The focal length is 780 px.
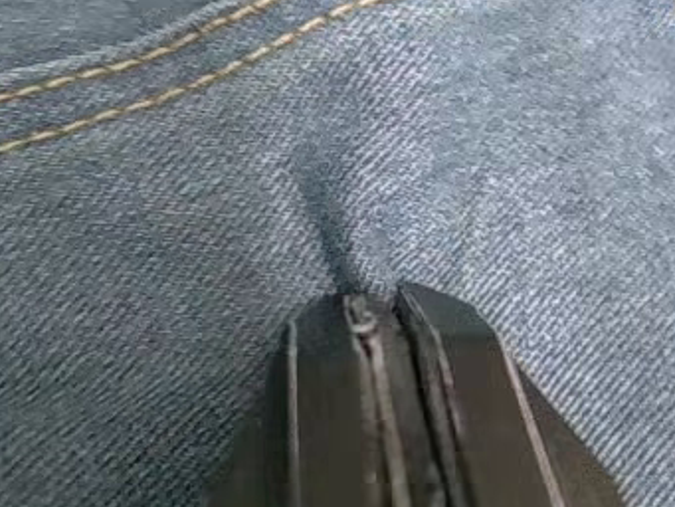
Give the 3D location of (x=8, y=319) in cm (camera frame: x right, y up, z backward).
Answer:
(-3.9, -0.8, -9.0)

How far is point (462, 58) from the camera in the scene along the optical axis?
0.109m

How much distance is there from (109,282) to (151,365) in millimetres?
11

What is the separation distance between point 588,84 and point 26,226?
0.261 feet

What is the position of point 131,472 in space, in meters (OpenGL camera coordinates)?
(-0.023, -0.025, -0.087)

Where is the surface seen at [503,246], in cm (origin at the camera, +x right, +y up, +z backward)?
(2.2, 0.1, -10.3)

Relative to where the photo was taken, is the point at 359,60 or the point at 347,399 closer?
the point at 347,399

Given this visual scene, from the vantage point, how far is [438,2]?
0.362 feet

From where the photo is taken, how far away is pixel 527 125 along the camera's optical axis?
10.9cm

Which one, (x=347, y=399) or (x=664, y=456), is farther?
(x=664, y=456)

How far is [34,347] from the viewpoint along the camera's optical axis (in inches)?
3.55

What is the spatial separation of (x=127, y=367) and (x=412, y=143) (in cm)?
4.6

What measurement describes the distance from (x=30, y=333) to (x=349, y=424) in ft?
0.146

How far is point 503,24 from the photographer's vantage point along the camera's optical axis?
112 millimetres

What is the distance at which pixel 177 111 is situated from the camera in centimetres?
10.1

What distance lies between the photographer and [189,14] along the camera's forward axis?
0.103 metres

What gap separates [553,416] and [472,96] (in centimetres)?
5.2

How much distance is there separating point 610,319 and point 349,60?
0.160ft

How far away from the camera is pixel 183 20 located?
10.3cm

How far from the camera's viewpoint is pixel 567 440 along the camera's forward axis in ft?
0.226
